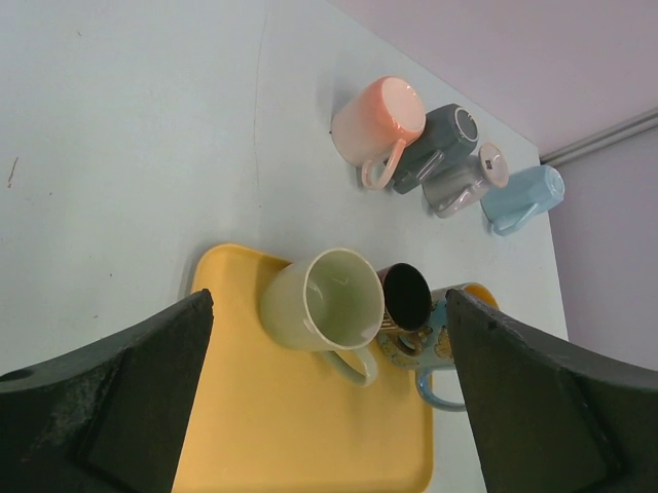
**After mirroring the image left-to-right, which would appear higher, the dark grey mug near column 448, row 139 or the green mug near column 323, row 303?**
The dark grey mug.

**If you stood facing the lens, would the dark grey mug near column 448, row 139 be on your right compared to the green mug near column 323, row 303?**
No.

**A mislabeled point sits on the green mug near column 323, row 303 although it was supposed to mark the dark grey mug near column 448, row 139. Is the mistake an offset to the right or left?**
Left.

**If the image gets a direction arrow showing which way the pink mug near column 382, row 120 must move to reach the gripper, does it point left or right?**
Left.

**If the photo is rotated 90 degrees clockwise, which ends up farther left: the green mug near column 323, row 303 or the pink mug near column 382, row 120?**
The green mug.

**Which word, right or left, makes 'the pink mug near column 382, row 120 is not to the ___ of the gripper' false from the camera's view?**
Right.

